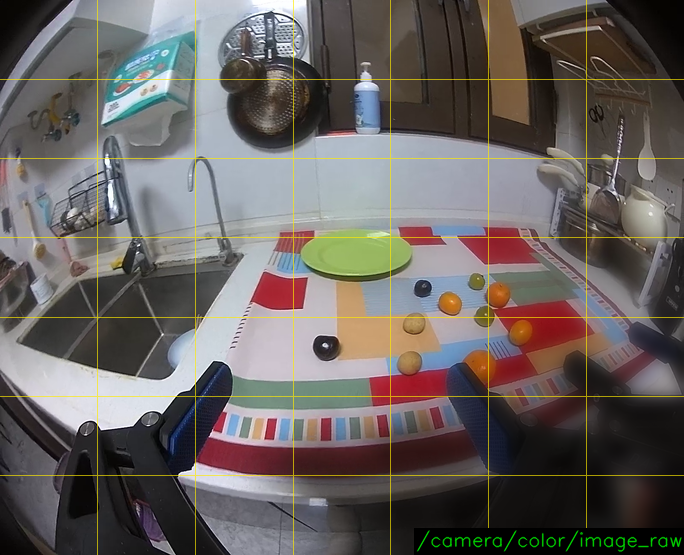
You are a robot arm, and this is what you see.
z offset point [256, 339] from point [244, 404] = 8.5 centimetres.
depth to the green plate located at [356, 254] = 52.5 centimetres.
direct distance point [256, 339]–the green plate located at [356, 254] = 27.9 centimetres.
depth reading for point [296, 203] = 60.6 centimetres.
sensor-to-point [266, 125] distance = 46.6 centimetres.
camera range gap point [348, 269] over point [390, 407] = 23.4 centimetres.
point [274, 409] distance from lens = 24.0 centimetres.
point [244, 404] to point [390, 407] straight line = 15.0 centimetres.
